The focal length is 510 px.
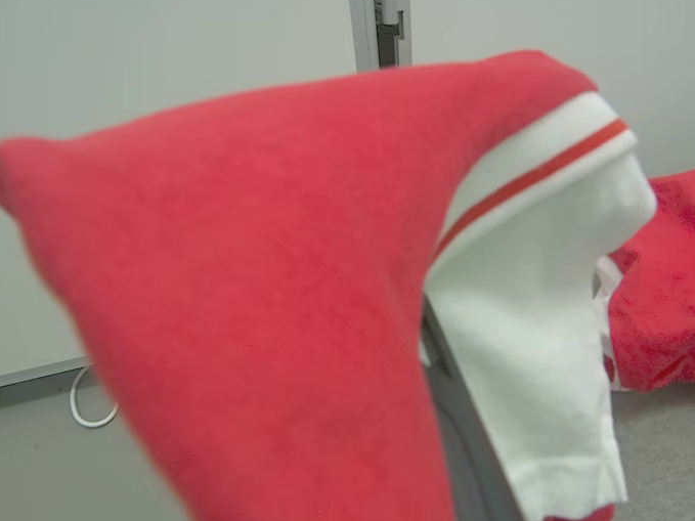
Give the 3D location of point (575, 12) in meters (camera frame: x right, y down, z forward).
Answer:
(0.307, -0.335, 0.656)

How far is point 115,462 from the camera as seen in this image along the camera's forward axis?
725mm

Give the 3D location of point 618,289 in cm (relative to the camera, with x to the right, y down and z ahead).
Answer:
(13.9, 1.5, 24.5)

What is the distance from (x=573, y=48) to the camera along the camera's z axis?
2.241 feet

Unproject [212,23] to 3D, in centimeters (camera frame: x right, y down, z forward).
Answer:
(-15.7, -27.6, 60.1)

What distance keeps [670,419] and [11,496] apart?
2.668ft

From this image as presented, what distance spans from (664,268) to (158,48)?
584 millimetres

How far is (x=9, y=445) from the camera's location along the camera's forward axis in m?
0.776

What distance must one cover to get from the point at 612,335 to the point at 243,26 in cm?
55.1

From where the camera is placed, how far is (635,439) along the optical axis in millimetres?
244

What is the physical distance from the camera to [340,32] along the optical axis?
63.3 centimetres

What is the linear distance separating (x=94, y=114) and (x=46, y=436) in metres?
0.494

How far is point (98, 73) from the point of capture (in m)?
0.606

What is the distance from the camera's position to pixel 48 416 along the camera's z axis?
81.4 centimetres

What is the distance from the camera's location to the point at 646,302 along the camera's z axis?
0.232 metres

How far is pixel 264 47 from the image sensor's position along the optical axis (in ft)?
2.052
